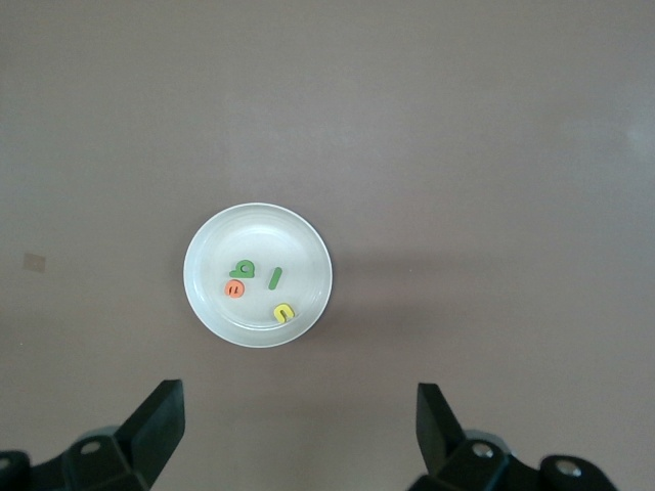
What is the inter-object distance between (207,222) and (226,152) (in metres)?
0.10

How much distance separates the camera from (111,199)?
54.0cm

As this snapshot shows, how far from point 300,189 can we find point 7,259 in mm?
422

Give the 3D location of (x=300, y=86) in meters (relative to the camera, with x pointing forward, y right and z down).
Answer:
(0.522, -0.039, -0.213)

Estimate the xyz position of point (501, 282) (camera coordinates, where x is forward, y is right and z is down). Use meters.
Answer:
(0.560, 0.244, 0.051)

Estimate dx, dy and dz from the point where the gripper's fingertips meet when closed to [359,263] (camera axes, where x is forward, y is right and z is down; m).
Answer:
(0.391, 0.052, -0.037)

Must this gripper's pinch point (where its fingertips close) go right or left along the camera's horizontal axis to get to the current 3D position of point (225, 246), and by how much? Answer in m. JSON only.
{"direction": "left", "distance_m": 0.133}

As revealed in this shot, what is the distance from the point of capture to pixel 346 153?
53.4cm

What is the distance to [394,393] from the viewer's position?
0.58 m

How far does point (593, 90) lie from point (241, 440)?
0.70 meters

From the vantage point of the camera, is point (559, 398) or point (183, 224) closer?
point (183, 224)

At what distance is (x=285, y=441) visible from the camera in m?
0.59

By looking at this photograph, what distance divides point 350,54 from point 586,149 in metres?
0.35

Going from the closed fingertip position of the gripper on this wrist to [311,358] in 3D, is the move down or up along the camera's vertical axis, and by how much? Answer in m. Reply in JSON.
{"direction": "down", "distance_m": 0.101}

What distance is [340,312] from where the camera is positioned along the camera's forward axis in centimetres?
56.4

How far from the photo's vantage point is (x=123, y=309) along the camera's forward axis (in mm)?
560

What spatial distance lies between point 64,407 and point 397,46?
697 millimetres

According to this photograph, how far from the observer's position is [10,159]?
531 mm

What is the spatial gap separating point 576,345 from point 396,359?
0.26 m

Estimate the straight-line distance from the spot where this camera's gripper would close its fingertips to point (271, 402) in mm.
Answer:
456

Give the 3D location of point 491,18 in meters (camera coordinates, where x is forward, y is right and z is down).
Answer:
(0.513, 0.212, -0.299)

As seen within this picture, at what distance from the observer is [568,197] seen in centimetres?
54.5

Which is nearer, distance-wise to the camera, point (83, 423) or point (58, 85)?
point (58, 85)

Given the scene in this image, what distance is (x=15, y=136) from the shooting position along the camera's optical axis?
52.8 centimetres

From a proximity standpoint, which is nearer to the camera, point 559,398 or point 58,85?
point 58,85
